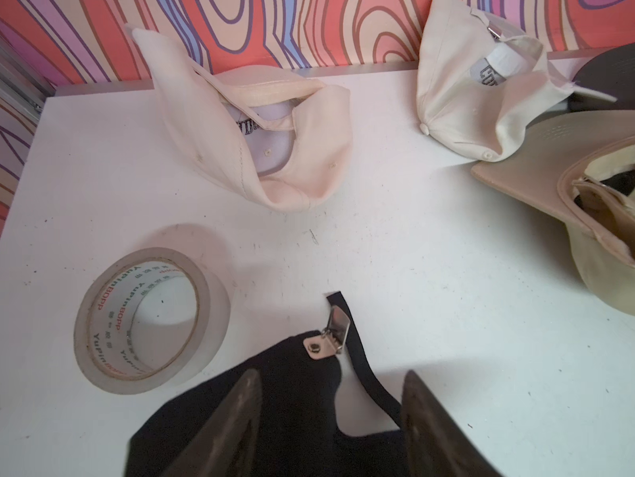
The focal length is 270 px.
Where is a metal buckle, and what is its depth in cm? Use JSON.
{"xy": [325, 345], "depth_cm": 23.1}
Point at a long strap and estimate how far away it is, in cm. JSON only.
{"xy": [378, 393], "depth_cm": 21.9}
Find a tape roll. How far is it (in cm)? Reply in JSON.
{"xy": [153, 275], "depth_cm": 22.9}
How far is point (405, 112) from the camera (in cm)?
32.8
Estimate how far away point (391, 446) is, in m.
0.21
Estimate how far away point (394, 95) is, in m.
0.34
